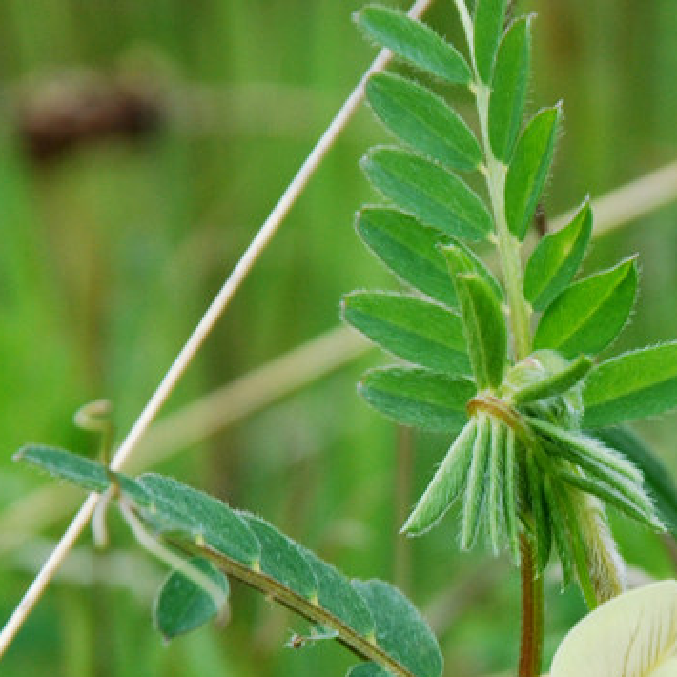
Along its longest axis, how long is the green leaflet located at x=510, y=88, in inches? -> It's 0.6 inches long.
